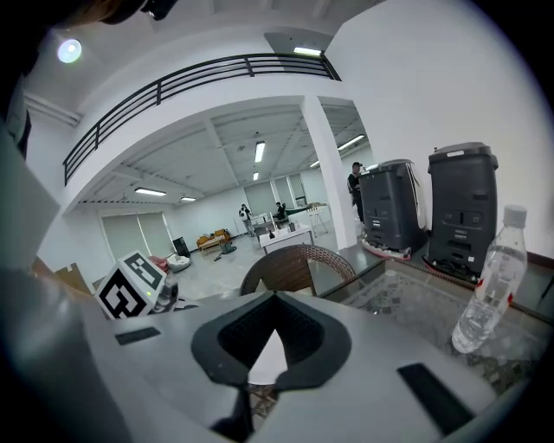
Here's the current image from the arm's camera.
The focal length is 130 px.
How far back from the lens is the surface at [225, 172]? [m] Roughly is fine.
Approx. 3.99m
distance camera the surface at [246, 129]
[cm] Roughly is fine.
Approx. 220cm
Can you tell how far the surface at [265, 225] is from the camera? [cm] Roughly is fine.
Approx. 375cm
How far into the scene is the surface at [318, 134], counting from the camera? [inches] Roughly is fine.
Approx. 60in
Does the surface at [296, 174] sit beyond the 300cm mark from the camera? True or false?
True
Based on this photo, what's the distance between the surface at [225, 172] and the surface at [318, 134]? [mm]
Approx. 3390mm
